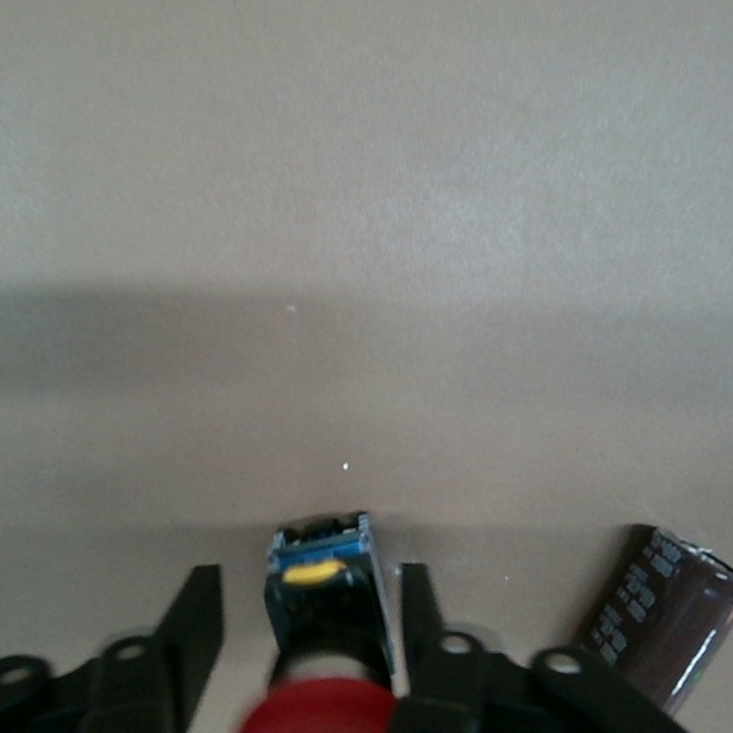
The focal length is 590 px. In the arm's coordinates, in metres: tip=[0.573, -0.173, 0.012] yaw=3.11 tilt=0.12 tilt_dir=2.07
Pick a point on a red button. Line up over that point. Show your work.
Red button: at (321, 709)
Going straight down, the gripper lands at: (311, 596)
Gap right in the image ≈ 0.002 m
Gap up in the image ≈ 0.008 m, after correcting for the viewing angle (in raw pixels, the point is below the landing spot)
Image right, in the arm's axes = (cos(yaw), sin(yaw)) = (cos(3.11), sin(3.11)) = (-1.000, 0.032)
Image up, in the arm's axes = (-sin(yaw), cos(yaw)) = (-0.032, -1.000)
Move = gap right × image right + gap up × image up = 0.002 × (-1.000, 0.032) + 0.008 × (-0.032, -1.000) = (-0.002, -0.008) m
New position = tip + move = (0.573, -0.173) + (-0.002, -0.008) = (0.571, -0.181) m
Distance to move = √((-0.002)² + (-0.008)²) = 0.008 m
Lined up already (within 0.02 m)? 0.008 < 0.02, so yes
